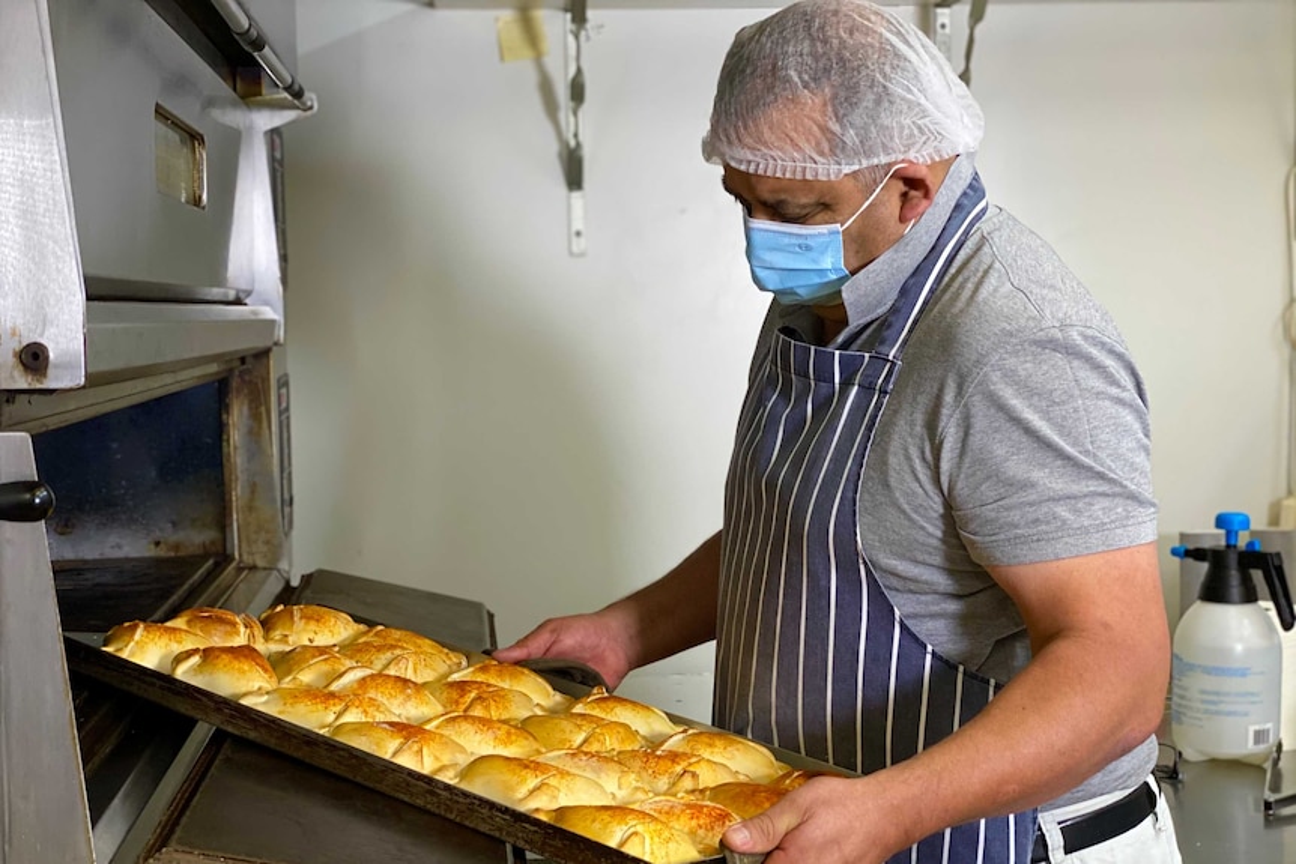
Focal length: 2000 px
Depth reading at the grey polo shirt? Roughly is fine. Spell it out.
=> one hundred forty-eight centimetres
Which is the more distant of the blue surgical face mask and the golden brown pastry located at (529, 783)?
=> the blue surgical face mask
